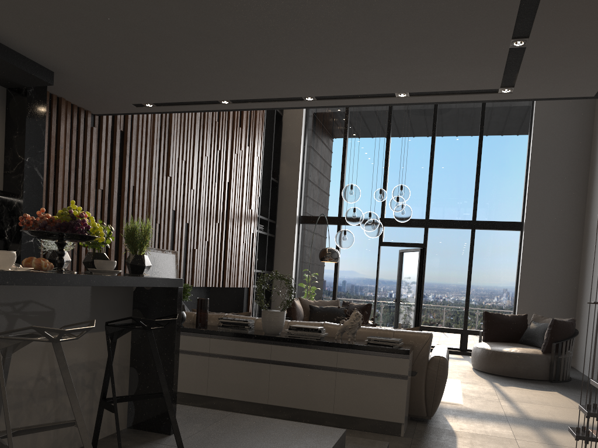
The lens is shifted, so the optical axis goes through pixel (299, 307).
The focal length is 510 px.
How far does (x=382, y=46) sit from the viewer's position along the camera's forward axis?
313 cm

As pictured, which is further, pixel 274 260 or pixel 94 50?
pixel 274 260

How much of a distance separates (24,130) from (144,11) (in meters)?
1.70

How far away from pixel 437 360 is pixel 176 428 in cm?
249

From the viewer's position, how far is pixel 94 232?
264 cm

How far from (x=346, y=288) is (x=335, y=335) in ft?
19.3

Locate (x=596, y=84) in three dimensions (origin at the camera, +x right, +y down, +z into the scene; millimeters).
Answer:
(2023, -1513, 3476)

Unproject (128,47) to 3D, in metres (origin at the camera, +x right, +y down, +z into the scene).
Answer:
(-1.12, -1.71, 3.37)

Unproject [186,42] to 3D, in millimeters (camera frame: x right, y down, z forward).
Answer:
(-713, -1682, 3242)

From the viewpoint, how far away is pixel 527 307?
9175 millimetres

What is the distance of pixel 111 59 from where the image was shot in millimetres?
3580

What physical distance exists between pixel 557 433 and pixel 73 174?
4.92m

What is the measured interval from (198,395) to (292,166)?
6884 mm

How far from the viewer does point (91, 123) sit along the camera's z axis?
489 centimetres

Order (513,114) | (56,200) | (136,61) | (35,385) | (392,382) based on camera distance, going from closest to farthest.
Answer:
(35,385), (136,61), (392,382), (56,200), (513,114)

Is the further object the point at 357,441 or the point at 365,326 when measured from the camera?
the point at 365,326

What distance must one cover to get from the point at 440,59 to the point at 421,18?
0.53 meters

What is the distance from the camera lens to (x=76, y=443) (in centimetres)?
263

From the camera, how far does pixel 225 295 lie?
28.4ft

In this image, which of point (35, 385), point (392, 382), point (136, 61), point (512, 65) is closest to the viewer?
point (35, 385)

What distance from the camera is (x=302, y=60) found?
11.1ft

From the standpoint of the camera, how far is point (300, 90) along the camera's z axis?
12.9 feet

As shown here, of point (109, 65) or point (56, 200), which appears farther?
point (56, 200)
